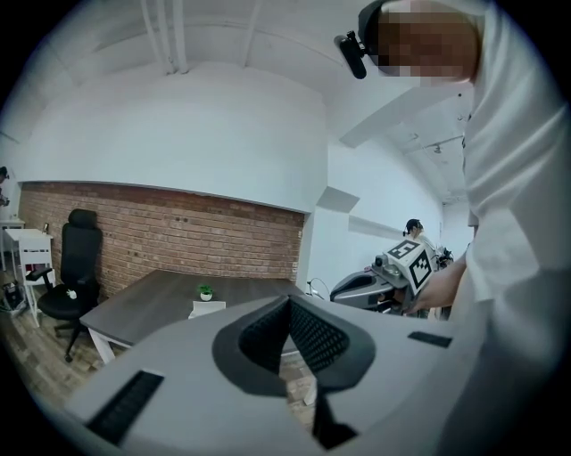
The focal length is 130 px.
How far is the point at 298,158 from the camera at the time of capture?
1182mm

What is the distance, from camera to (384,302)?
194 millimetres

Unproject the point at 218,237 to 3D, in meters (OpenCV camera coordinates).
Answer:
(-0.568, 0.080, 1.067)

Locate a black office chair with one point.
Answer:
(77,267)

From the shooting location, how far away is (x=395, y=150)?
6.195 ft

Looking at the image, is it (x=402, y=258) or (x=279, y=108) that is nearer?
(x=402, y=258)

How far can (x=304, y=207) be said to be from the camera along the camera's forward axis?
47.01 inches

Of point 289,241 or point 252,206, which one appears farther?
point 289,241

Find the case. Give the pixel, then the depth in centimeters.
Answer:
(206,307), 55.0 centimeters

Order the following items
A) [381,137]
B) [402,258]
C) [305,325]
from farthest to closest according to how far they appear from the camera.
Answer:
[381,137], [402,258], [305,325]

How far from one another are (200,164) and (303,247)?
1.142m

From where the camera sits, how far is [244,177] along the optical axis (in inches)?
39.93

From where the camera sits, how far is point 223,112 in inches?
36.97

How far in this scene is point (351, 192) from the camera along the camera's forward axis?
1119 mm

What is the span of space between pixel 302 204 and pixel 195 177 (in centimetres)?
90.2

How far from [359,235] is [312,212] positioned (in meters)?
0.861

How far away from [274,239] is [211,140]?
40.51 inches

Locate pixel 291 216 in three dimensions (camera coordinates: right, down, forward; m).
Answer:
(0.056, -0.108, 1.300)

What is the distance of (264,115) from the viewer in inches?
42.16
